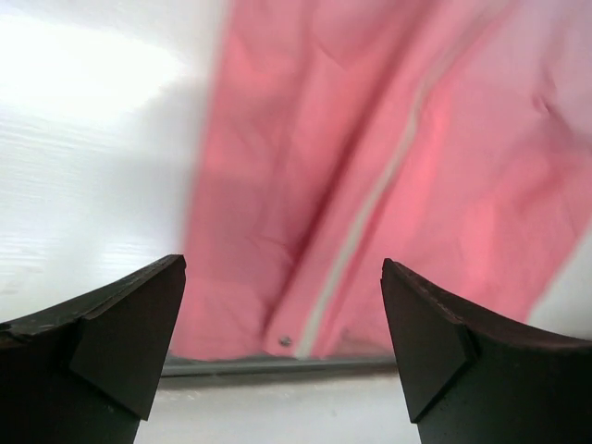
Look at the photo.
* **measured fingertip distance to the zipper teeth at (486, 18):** 30cm
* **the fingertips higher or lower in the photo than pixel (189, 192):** lower
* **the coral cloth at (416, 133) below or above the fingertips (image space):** above
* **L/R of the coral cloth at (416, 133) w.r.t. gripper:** right
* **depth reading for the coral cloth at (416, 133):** 32cm
